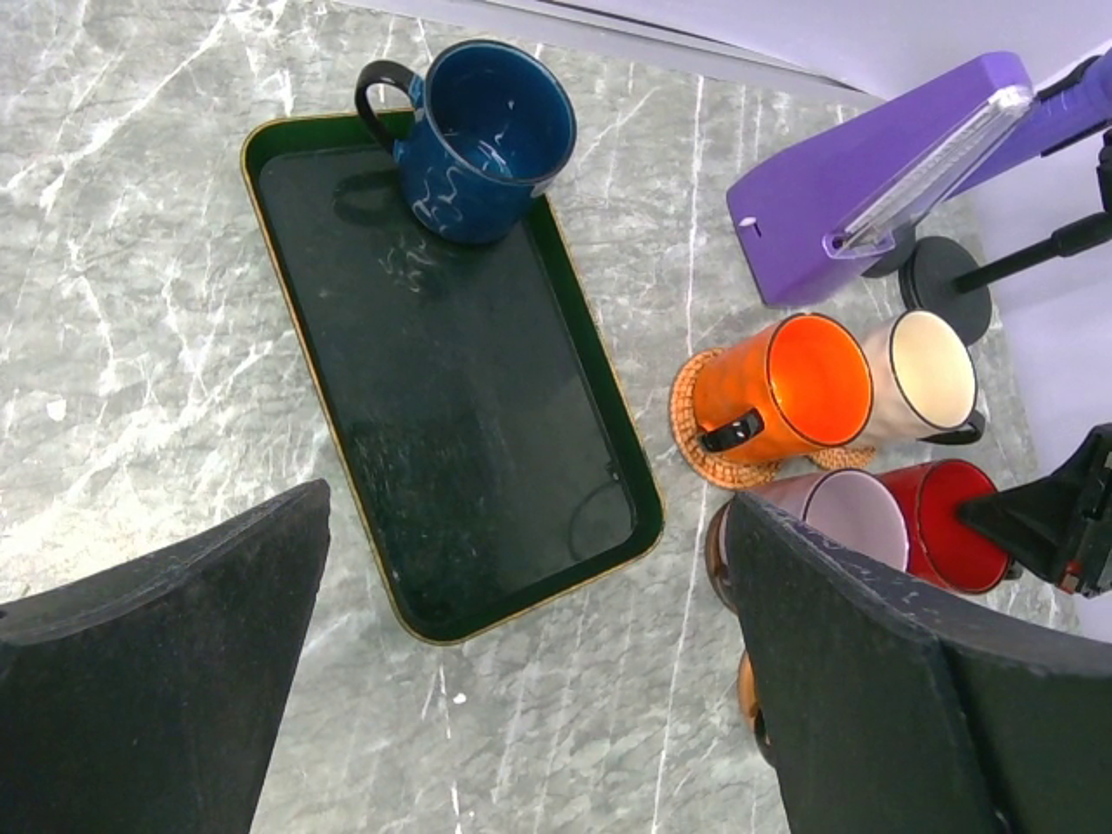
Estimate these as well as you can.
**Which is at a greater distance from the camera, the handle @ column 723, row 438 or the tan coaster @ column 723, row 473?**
the tan coaster

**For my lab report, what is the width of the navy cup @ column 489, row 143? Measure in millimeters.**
around 104mm

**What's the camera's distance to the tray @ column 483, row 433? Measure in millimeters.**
around 422mm

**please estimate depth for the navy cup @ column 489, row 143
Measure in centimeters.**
around 43.9cm

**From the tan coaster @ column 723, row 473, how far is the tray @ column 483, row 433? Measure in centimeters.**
around 17.9cm

